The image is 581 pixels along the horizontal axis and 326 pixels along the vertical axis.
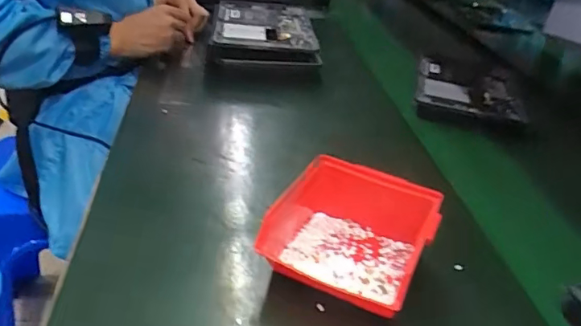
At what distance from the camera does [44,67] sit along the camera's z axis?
723 mm

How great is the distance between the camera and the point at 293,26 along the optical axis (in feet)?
3.130

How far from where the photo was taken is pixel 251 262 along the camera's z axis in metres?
0.438

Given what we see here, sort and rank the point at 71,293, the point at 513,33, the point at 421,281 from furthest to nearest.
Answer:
the point at 513,33 → the point at 421,281 → the point at 71,293

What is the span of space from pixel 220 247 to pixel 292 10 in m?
0.697

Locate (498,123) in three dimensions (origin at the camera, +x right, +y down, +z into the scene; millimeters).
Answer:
(323, -62, 777)

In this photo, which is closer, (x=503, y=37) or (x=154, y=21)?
(x=154, y=21)

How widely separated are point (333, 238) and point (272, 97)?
360 mm

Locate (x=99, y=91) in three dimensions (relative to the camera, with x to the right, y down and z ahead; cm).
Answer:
(-30.9, -11.6, 80.9)

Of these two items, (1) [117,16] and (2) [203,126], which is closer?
(2) [203,126]

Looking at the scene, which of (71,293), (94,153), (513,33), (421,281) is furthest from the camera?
(513,33)

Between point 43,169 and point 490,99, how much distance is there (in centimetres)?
71.4

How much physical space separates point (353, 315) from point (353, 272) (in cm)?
3.8

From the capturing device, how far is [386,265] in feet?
1.470

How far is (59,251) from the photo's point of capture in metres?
0.769

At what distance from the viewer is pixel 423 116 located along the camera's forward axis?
78.0 cm

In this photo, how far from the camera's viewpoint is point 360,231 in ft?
1.609

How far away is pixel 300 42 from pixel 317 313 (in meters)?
0.545

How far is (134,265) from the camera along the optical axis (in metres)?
0.435

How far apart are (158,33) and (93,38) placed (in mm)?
106

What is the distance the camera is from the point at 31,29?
67.7cm

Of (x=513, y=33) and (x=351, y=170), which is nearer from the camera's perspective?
(x=351, y=170)

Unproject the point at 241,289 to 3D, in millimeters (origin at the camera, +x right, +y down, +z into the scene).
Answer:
(-41, 105, 413)
